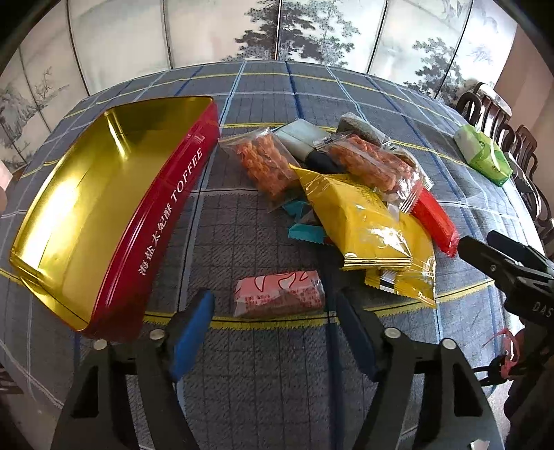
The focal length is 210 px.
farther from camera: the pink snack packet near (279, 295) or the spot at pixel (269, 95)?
spot at pixel (269, 95)

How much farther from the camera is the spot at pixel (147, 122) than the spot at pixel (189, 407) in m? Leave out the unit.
0.115

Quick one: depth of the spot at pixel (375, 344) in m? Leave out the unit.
0.069

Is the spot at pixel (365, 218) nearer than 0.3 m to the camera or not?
Yes.

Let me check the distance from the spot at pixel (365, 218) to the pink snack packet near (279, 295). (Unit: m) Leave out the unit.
0.069

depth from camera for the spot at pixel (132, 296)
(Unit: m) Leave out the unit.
0.111

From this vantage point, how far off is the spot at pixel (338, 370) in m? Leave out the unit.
0.114

